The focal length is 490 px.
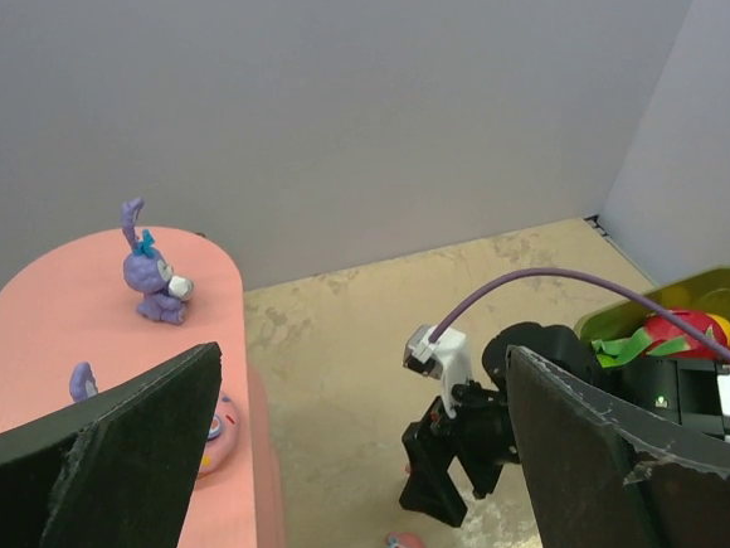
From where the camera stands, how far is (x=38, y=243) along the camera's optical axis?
27.67 inches

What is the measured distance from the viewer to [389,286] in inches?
35.77

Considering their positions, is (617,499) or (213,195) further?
(213,195)

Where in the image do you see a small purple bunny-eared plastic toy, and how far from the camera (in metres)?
(154, 276), 0.341 metres

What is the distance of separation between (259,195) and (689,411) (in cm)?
62.9

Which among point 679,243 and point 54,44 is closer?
point 54,44

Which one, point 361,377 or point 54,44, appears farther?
point 361,377

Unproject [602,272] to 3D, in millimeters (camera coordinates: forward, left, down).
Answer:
(949, -471, -2)

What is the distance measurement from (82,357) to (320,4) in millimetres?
497

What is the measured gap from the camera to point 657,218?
94.9 centimetres

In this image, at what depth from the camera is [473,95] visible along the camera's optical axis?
77.6 centimetres

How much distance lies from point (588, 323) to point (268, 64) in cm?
54.4

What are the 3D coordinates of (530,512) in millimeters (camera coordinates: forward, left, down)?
(621, -214, 308)

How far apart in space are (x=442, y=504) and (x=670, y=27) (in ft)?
2.830

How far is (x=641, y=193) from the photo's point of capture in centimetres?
97.8

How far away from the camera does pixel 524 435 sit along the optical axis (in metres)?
0.126

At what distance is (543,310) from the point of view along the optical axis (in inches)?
34.38

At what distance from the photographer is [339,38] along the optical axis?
0.647 meters
